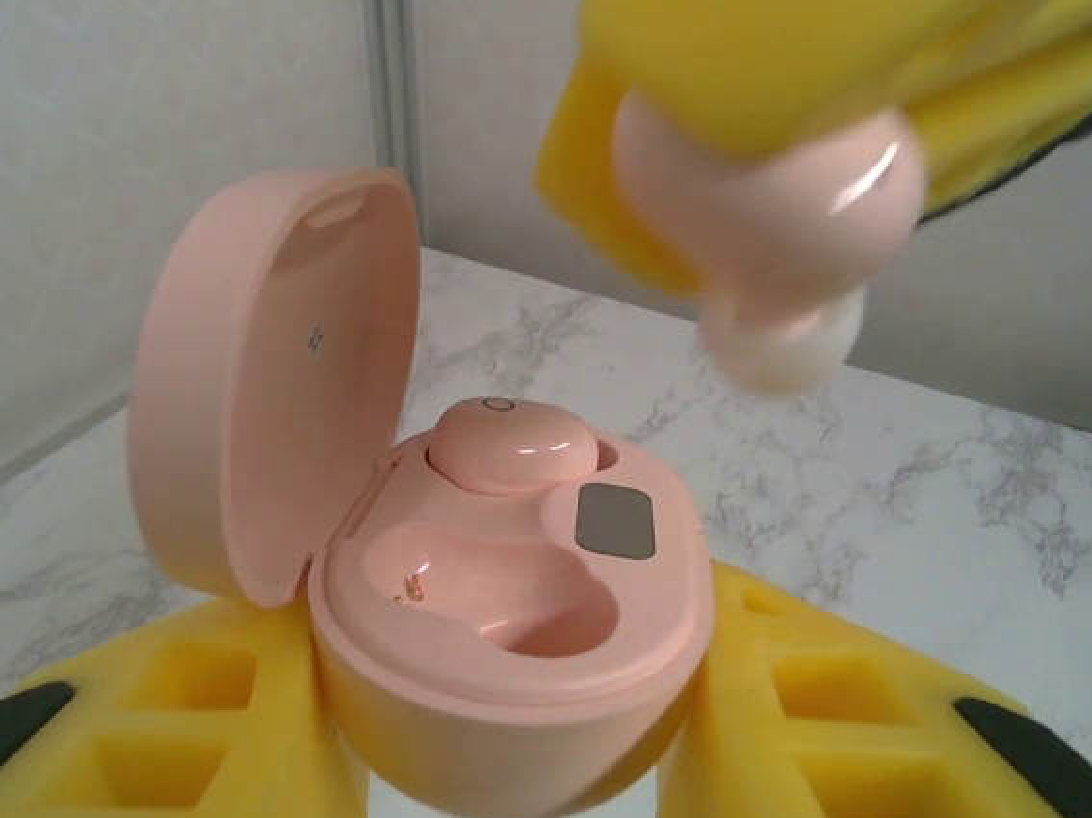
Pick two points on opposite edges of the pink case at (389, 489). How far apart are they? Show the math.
True size ~ 5.9 cm
Edge pixels: (172, 254), (647, 767)
Size in pixels = sqrt((647 - 172)**2 + (767 - 254)**2) = 699 px
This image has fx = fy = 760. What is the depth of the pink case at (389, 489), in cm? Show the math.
Distance = focal length * true size / size in pixels = 760 * 5.9 / 699 = 6.4 cm
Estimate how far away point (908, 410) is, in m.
0.57
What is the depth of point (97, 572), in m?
0.43
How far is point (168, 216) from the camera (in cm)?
58.9
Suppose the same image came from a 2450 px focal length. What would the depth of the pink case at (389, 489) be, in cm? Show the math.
Distance = focal length * true size / size in pixels = 2450 * 5.9 / 699 = 20.7 cm
